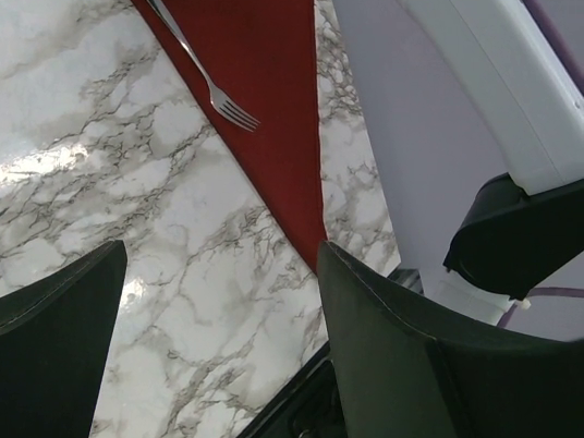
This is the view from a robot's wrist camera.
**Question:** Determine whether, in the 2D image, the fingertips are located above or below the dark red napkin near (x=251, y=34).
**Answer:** Below.

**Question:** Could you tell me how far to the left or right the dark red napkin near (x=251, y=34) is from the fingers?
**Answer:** Right 0.023 m.

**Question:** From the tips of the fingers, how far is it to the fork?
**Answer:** Around 0.360 m.

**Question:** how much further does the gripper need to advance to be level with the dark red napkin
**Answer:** Around 0.418 m.

